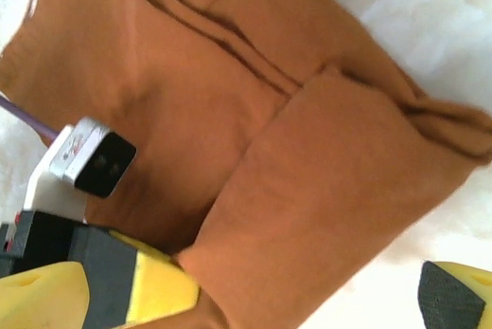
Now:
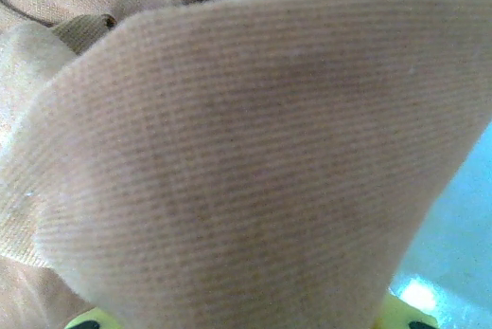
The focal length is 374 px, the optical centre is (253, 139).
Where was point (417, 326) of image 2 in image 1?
on the gripper
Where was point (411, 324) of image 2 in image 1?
on the gripper
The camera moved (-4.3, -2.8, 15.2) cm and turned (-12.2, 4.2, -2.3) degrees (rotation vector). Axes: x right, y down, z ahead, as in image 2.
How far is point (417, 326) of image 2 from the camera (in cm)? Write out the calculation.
Same point in image 1: it moves with the camera, so can't triangulate
Depth ≈ 6.1 cm
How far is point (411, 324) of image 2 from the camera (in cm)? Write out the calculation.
Same point in image 1: it moves with the camera, so can't triangulate
Depth ≈ 6.2 cm
